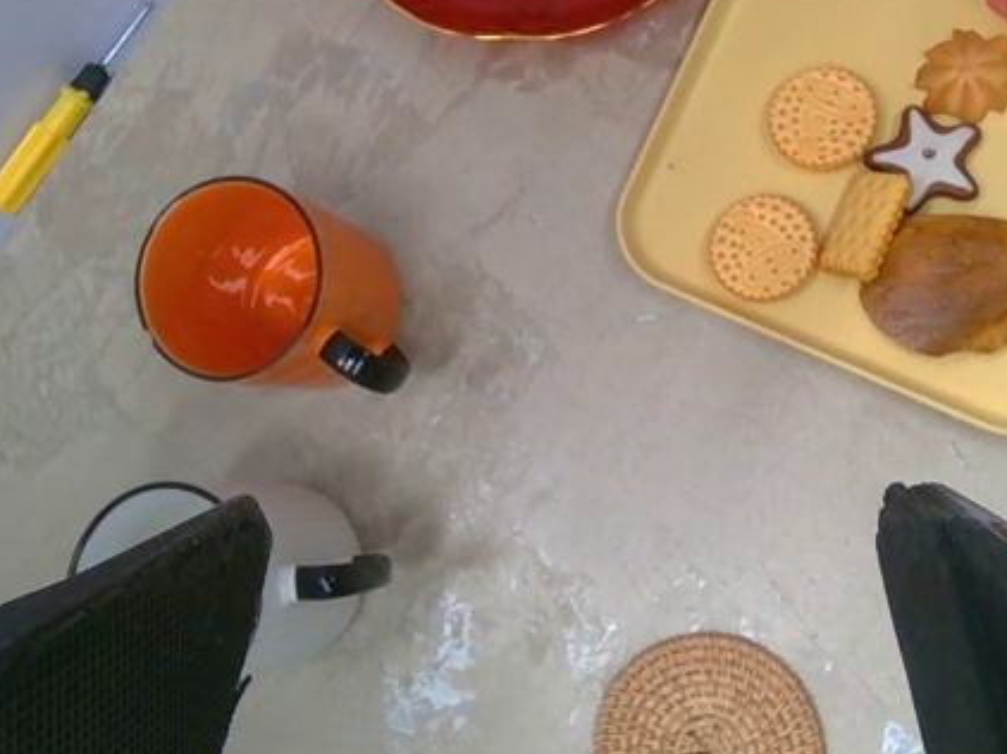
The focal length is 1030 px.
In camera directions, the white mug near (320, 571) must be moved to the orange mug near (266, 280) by 54 millimetres to the left, 119 millimetres up and 87 millimetres forward.
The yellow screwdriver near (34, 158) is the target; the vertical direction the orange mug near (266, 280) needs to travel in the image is up.
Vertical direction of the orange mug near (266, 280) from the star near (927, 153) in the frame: down
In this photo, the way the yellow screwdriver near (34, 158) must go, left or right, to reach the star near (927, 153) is right.
